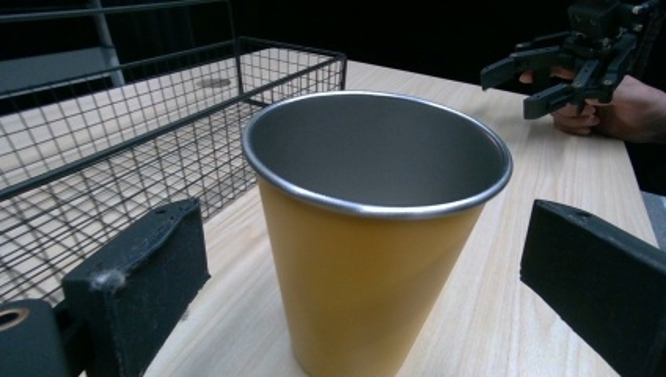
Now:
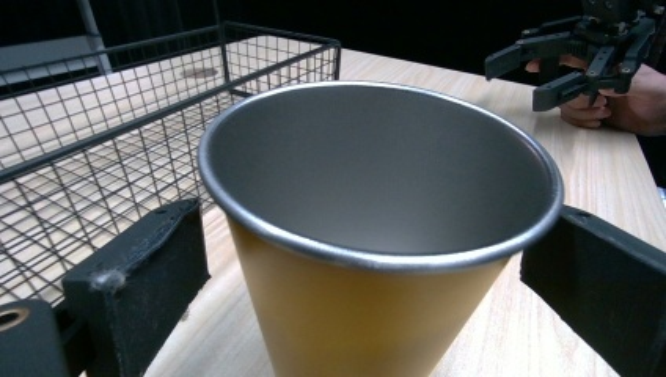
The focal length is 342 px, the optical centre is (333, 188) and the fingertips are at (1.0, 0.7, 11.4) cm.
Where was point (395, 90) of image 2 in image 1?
[392, 98]
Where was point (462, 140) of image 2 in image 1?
[445, 138]
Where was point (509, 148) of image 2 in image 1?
[480, 142]
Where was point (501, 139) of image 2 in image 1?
[473, 135]
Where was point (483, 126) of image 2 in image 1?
[459, 126]
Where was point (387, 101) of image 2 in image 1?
[385, 107]
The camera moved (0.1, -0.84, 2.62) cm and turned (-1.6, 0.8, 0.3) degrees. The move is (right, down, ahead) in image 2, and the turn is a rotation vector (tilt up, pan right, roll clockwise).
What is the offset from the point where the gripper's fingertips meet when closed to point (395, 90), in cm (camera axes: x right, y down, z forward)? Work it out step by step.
Match in image 1: (392, 98)
Lens distortion: small
Without the rotation = (392, 98) rotated by (1.6, -0.8, -0.3) degrees = (387, 88)
Shift in x = 387 - 395 = -8 px, too small to triangulate
Depth ≈ 12.0 cm
Right of the camera = (x - centre x) × depth / focal length = (395 - 333) × 12.0 / 342 = 2.2 cm
Down from the camera = (y - centre y) × depth / focal length = (90 - 188) × 12.0 / 342 = -3.4 cm
From the fingertips = (right, down, depth) - fingertips = (2.2, -3.4, 12.0) - (1.0, 0.7, 11.4) = (1.2, -4.1, 0.6) cm
Between the fingers? no
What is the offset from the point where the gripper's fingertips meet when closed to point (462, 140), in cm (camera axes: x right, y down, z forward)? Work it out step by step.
Match in image 1: (445, 138)
Lens distortion: small
Without the rotation = (445, 138) rotated by (1.6, -0.8, -0.3) degrees = (440, 128)
Shift in x = 440 - 462 = -22 px
Pixels from centre = 440 - 333 = 107 px
Depth = (focal length × move right - pixels from centre × move ahead) / shift = (342 × 0.1 - 107 × 2.62) / (-22) = (34.2 - 280.34) / (-22) = -246.14 / (-22) = 11.2 cm
Right of the camera = (x - centre x) × depth / focal length = (462 - 333) × 11.2 / 342 = 4.2 cm
Down from the camera = (y - centre y) × depth / focal length = (140 - 188) × 11.2 / 342 = -1.6 cm
From the fingertips = (right, down, depth) - fingertips = (4.2, -1.6, 11.2) - (1.0, 0.7, 11.4) = (3.2, -2.3, -0.2) cm
Between the fingers? no
